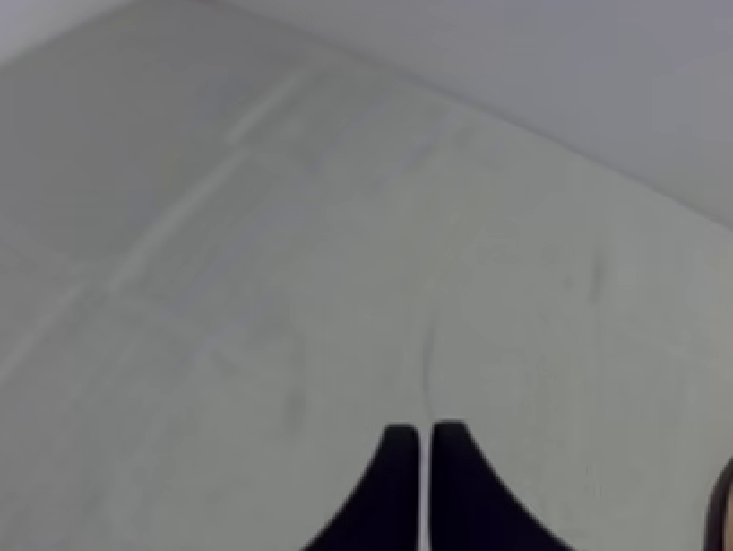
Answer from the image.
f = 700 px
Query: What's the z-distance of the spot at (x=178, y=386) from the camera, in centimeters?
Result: about 34.5 cm
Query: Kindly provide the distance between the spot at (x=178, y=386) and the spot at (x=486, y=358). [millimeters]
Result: about 179 mm
